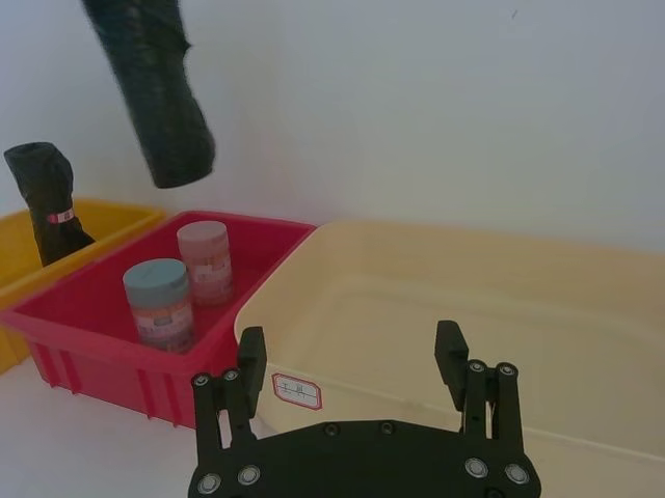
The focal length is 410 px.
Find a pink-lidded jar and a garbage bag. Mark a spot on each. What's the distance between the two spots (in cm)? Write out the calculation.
Pink-lidded jar: pixel (202, 239), depth: about 39.8 cm
Garbage bag: pixel (43, 173), depth: about 40.1 cm
Difference across the image: about 17.3 cm
Depth difference = 40.1 - 39.8 = 0.3 cm
Distance = sqrt(difference across the image^2 + depth difference^2) = sqrt(17.3^2 + 0.3^2) = 17.3 cm
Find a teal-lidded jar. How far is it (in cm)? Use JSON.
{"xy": [158, 282], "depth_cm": 32.0}
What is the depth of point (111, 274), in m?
0.394
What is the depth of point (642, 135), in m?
0.357
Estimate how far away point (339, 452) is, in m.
0.105
